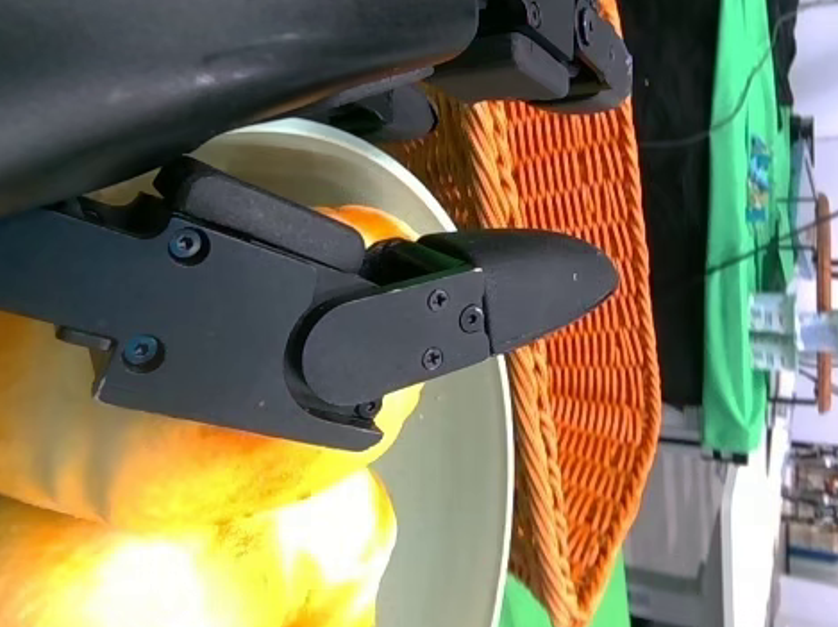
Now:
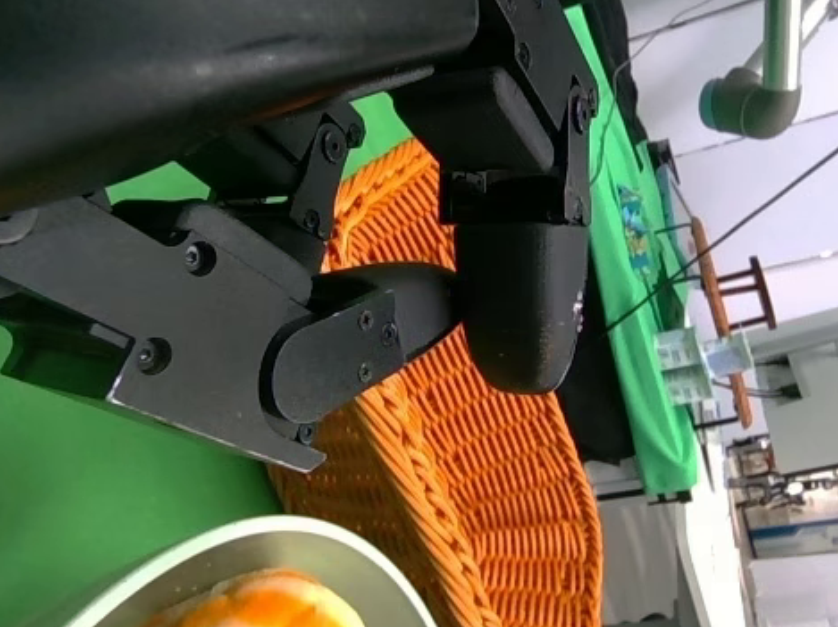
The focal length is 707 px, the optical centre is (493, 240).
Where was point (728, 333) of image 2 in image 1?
[829, 311]
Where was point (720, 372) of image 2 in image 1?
[811, 346]
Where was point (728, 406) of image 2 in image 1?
[807, 390]
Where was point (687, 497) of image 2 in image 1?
[742, 460]
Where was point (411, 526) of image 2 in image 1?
hidden
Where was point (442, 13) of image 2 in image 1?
on the gripper
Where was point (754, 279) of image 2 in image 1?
out of view
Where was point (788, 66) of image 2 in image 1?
out of view
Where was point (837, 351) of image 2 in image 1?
out of view
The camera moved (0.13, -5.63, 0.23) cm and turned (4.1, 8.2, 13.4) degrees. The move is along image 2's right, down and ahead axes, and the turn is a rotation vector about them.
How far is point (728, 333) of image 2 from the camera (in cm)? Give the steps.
Match in image 1: (829, 311)
Lens distortion: small
Corrected for the turn = (829, 311) rotated by (-4.1, -8.2, -13.4) degrees = (727, 292)
Shift in y = 292 - 333 = -41 px
Pixels from centre = 292 - 240 = 52 px
Depth = (focal length · move down - pixels from centre · move ahead) / shift = (707 · (-5.63) - 52 · 0.23) / (-41) = (-3980.41 - 11.96) / (-41) = -3992.37 / (-41) = 97.4 cm
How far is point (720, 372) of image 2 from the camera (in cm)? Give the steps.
Match in image 1: (811, 346)
Lens distortion: small
Corrected for the turn = (811, 346) rotated by (-4.1, -8.2, -13.4) degrees = (720, 329)
Shift in y = 329 - 372 = -43 px
Pixels from centre = 329 - 240 = 89 px
Depth = (focal length · move down - pixels from centre · move ahead) / shift = (707 · (-5.63) - 89 · 0.23) / (-43) = (-3980.41 - 20.47) / (-43) = -4000.88 / (-43) = 93.0 cm
